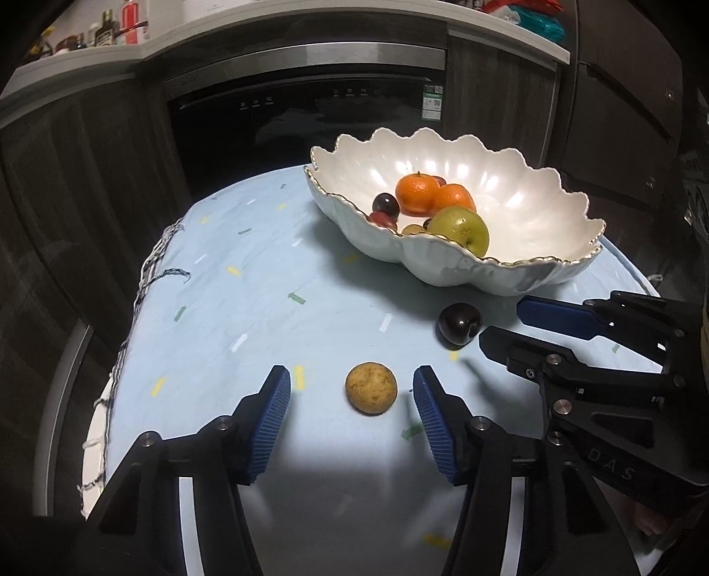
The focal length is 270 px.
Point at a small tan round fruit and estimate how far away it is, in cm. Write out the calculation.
Location: (371, 389)
Opposite edges: (346, 395), (395, 381)
Size in pixels = sqrt((395 - 346)^2 + (395 - 381)^2) = 51 px
Actual size: about 2.5 cm
Depth = focal length * actual size / size in pixels = 270 * 2.5 / 51 = 13.2 cm
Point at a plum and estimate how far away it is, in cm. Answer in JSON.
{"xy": [460, 330], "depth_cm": 15.2}
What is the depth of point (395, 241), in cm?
14.7
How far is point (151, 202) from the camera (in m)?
0.43
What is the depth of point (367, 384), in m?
0.13
